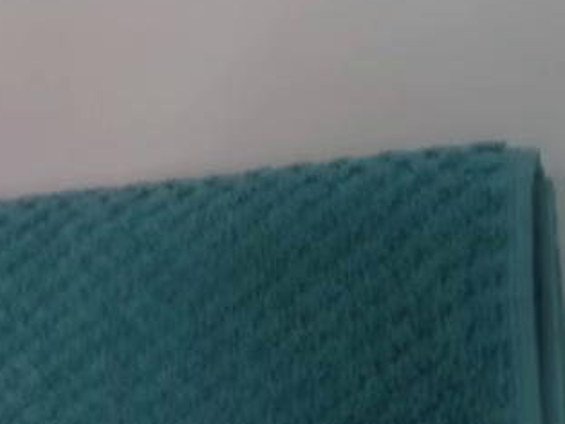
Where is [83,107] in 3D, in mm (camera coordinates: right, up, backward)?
(-50, 27, -283)

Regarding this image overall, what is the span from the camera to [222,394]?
0.260m

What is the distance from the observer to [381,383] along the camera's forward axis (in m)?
0.260

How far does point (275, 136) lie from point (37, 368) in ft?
0.268

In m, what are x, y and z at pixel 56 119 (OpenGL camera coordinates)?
(-0.057, 0.024, -0.282)

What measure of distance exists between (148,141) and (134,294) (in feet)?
0.131

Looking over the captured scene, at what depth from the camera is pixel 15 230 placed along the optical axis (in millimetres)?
273

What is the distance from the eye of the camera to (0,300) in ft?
0.876

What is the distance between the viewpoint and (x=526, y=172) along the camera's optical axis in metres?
0.270

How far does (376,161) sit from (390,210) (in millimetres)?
13

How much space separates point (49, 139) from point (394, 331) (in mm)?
98

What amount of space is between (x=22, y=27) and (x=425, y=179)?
110mm

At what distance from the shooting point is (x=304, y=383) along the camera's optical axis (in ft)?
0.854

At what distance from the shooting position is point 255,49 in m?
0.285

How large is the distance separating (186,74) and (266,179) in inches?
1.38

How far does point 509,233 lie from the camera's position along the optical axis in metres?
0.266

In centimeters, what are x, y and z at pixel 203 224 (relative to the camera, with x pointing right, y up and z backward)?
(-1.9, -0.3, -27.0)

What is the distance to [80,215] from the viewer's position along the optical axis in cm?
27.3
